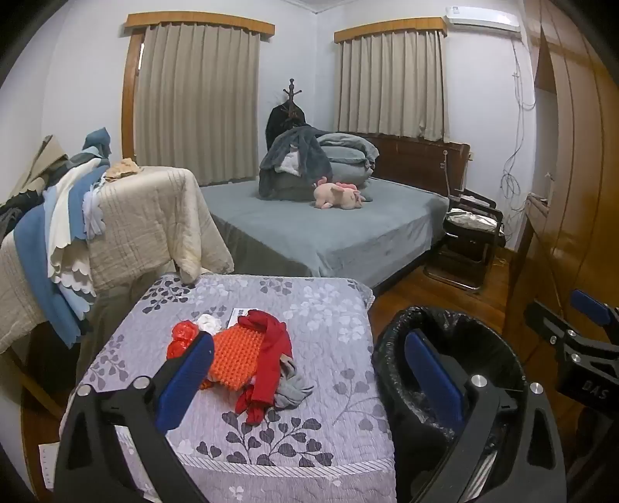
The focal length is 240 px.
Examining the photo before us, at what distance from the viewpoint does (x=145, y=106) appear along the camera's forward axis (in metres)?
1.522

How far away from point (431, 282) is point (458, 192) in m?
0.820

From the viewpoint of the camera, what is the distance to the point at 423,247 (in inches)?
61.98

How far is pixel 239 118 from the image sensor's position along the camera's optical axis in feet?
7.615

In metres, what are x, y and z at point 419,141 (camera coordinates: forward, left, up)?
(2.110, -1.182, 1.318)

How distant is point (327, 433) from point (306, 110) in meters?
3.529

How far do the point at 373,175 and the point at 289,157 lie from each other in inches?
59.90

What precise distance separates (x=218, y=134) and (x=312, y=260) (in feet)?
7.392

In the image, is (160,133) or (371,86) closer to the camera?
(160,133)

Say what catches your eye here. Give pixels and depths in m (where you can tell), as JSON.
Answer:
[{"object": "grey cloth scrap", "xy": [294, 387], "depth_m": 0.316}, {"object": "beige quilt", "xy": [147, 221], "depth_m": 0.528}, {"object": "small white wad", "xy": [209, 323], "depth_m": 0.427}, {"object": "orange knobbly mat", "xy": [234, 354], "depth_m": 0.324}, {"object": "grey floral quilted cover", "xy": [321, 310], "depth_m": 0.521}, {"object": "white printed paper", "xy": [237, 313]}]

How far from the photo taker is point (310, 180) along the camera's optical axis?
4.861 feet

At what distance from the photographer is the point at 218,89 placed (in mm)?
1966

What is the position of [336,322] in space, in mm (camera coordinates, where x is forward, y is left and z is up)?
(485, -57, -123)

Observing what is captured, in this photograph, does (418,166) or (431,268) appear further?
(418,166)

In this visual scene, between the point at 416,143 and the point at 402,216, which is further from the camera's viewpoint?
the point at 416,143

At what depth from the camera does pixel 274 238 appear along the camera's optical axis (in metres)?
1.005

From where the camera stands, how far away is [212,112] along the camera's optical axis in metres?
2.063

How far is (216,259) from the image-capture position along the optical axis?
2.513 ft
